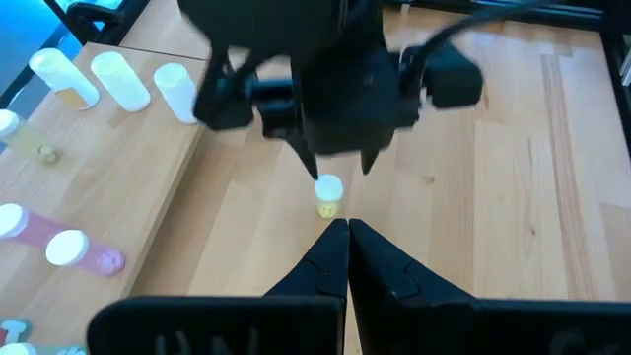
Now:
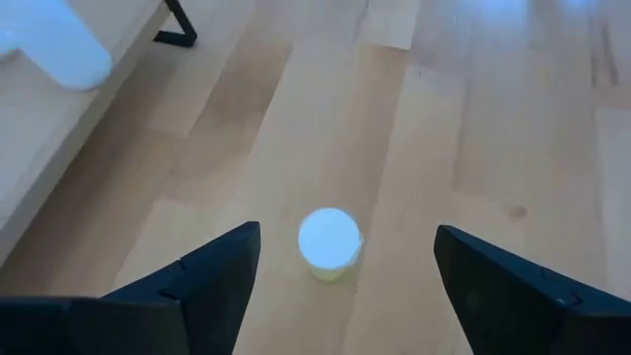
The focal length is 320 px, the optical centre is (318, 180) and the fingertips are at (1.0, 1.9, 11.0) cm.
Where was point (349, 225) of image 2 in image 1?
[339, 178]
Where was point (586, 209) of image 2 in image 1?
[466, 177]
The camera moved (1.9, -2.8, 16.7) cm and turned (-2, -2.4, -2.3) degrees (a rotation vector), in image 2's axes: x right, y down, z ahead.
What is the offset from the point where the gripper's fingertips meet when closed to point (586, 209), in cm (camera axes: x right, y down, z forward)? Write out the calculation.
Match in image 1: (466, 177)
Lens distortion: small
Without the rotation = (466, 177) rotated by (2, 2.4, 2.3) degrees = (483, 172)
Disparity in x = 483 - 586 = -103 px
Pixels from centre = 483 - 318 = 165 px
Depth = (focal length * move right - pixels from centre * move ahead) / disparity = (320 * 1.9 - 165 * 16.7) / (-103) = (608 - 2755.5) / (-103) = -2147.5 / (-103) = 20.8 cm
Right of the camera: about 17.6 cm
Down from the camera: about 1.9 cm
From the fingertips = (right, down, depth) - fingertips = (17.6, 1.9, 20.8) - (1.0, 1.9, 11.0) = (16.6, 0.0, 9.8) cm
If I closed now, would that point be between the fingertips? no
